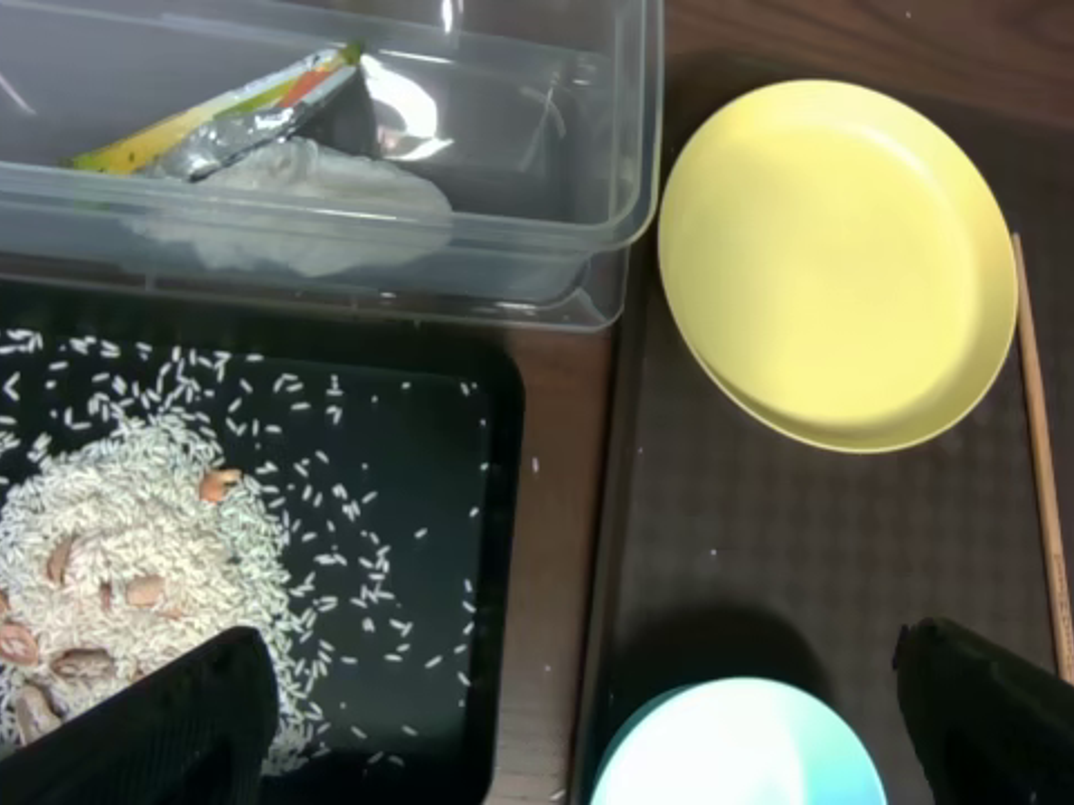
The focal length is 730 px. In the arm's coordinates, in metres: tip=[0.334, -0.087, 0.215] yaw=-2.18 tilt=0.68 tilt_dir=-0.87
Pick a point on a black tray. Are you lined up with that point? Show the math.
Black tray: at (424, 443)
Going straight down, the gripper lands at: (470, 581)
Error right in the image ≈ -0.022 m
Error up in the image ≈ 0.058 m
Image right, in the arm's axes = (cos(yaw), sin(yaw)) = (cos(-2.18), sin(-2.18)) = (-0.572, -0.820)
Image up, in the arm's axes = (-sin(yaw), cos(yaw)) = (0.820, -0.572)
Move = error right × image right + error up × image up = -0.022 × (-0.572, -0.820) + 0.058 × (0.820, -0.572) = (0.060, -0.015) m
Goal = tip + move = (0.334, -0.087) + (0.060, -0.015) = (0.394, -0.102) m
Length of the move = √(0.060² + (-0.015)²) = 0.062 m
Lined up (within 0.02 m)? 0.062 ≥ 0.02, so no
